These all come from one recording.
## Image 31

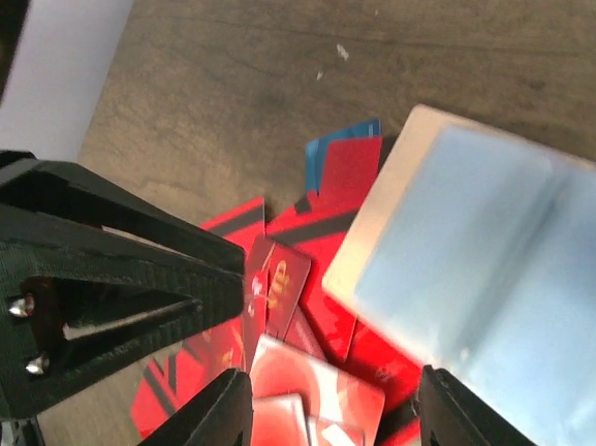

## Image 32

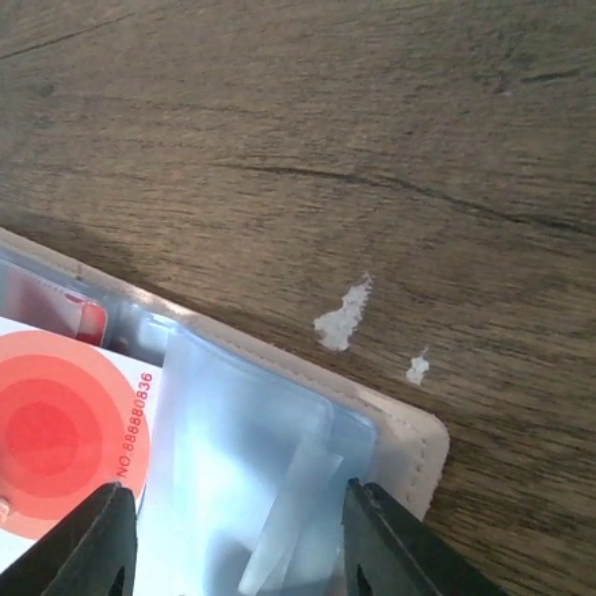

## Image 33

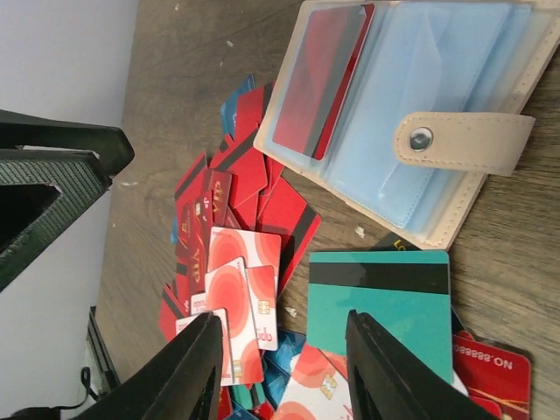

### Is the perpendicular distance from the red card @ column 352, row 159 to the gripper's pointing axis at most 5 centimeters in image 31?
yes

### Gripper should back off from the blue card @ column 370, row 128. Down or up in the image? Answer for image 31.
down

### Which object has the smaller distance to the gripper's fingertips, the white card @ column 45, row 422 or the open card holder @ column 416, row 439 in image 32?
open card holder

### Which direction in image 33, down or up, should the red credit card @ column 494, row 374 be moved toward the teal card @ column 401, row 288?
up

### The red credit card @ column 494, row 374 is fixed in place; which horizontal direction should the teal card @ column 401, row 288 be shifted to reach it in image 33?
right

